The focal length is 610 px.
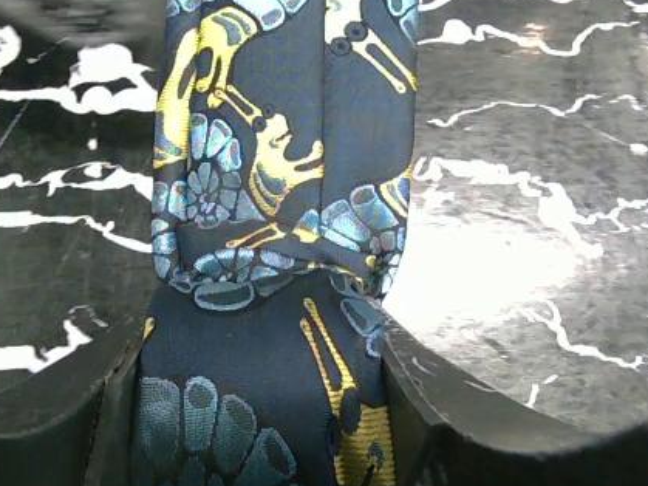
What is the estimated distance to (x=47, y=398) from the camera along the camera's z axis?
8.0 centimetres

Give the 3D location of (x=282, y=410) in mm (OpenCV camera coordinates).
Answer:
(-7, 26, 95)

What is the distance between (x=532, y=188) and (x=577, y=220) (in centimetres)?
1.5

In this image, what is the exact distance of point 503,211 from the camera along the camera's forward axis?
0.543 feet

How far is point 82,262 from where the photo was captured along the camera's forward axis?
0.150 m

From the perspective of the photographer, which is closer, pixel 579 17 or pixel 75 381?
pixel 75 381

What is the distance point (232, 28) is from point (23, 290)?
8.5cm

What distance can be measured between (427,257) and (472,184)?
0.024 metres

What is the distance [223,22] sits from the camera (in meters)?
0.150

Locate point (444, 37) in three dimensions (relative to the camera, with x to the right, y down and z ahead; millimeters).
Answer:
(33, -57, 170)

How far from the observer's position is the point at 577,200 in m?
0.168

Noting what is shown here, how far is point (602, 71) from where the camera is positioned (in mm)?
174

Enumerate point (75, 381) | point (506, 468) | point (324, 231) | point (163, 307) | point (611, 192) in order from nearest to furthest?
1. point (506, 468)
2. point (75, 381)
3. point (163, 307)
4. point (324, 231)
5. point (611, 192)

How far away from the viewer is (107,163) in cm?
15.4

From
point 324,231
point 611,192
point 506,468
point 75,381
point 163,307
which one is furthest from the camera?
point 611,192

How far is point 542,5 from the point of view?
175 mm

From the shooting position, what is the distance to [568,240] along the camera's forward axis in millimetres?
166

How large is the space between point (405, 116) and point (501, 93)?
3.2 cm

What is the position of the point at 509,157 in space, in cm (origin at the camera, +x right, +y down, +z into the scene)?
(5.0, -2.3, 16.8)

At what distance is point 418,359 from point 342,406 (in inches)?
1.20

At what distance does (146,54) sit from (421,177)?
81mm

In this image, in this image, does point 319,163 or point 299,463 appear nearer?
point 299,463
